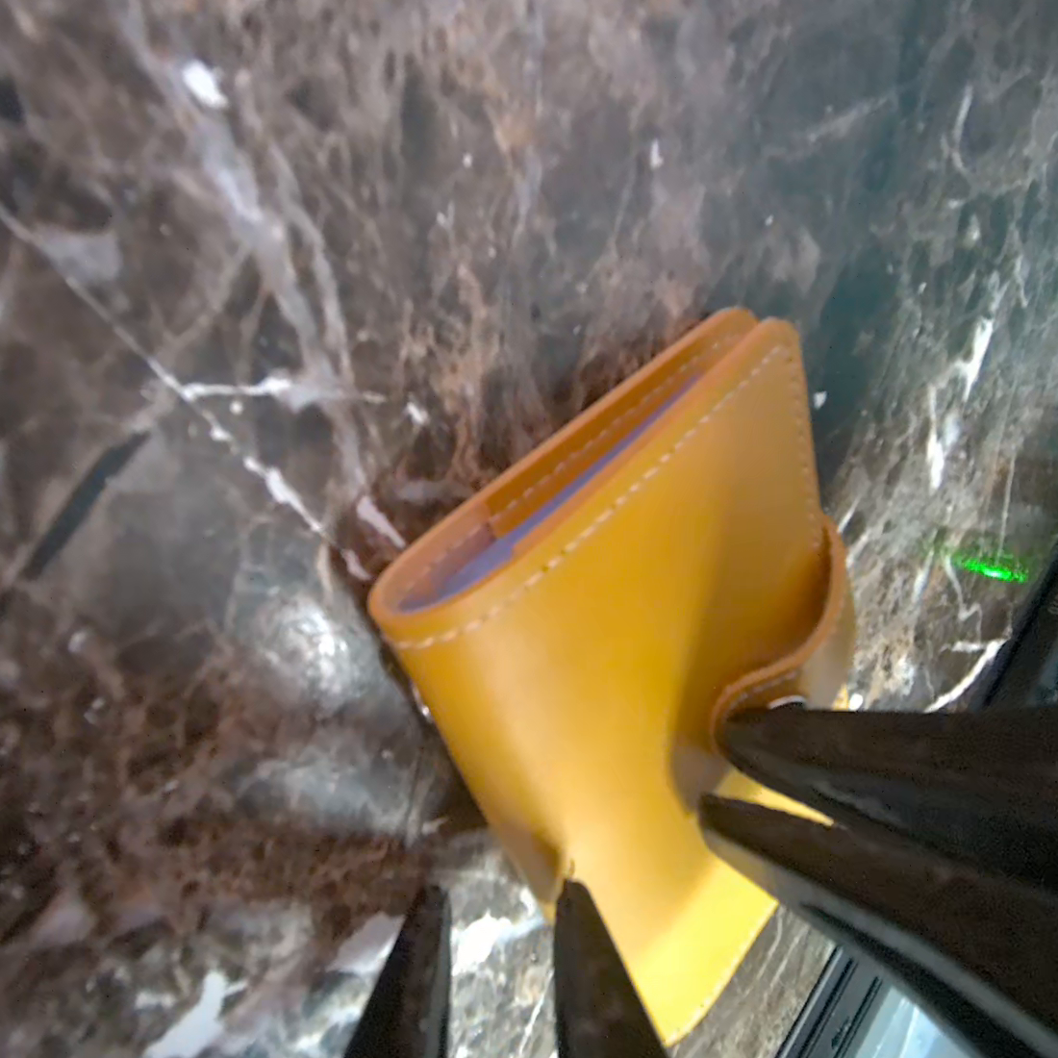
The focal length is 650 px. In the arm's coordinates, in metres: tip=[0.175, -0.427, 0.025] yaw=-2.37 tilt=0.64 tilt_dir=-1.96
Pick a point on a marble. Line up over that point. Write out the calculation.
Marble: at (88, 302)
Where the gripper would land: (452, 879)
Gap right in the picture ≈ -0.040 m
Gap up in the picture ≈ 0.078 m
Picture right, in the arm's axes = (cos(yaw), sin(yaw)) = (cos(-2.37), sin(-2.37)) = (-0.717, -0.697)
Picture up, in the arm's axes = (-sin(yaw), cos(yaw)) = (0.697, -0.717)
Move = gap right × picture right + gap up × picture up = -0.040 × (-0.717, -0.697) + 0.078 × (0.697, -0.717) = (0.083, -0.028) m
Target = tip + move = (0.175, -0.427) + (0.083, -0.028) = (0.258, -0.455) m
Distance to move = √(0.083² + (-0.028)²) = 0.088 m
Lined up before the move (within 0.02 m)? 0.088 ≥ 0.02, so no
